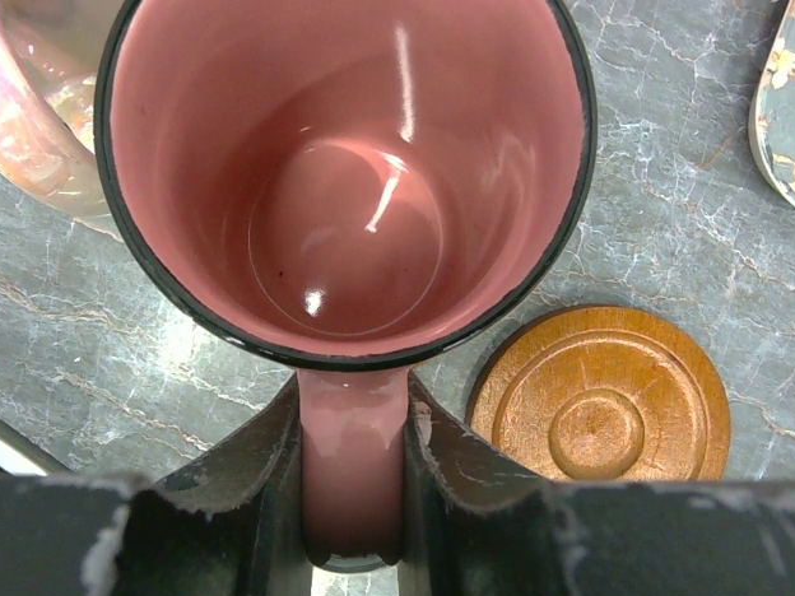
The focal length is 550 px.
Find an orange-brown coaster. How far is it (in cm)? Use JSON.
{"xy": [600, 406], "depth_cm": 22.7}
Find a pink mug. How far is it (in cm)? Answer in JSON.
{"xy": [345, 140], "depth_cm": 14.4}
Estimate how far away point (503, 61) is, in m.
0.109
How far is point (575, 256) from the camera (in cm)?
22.8
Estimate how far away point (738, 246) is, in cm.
22.9
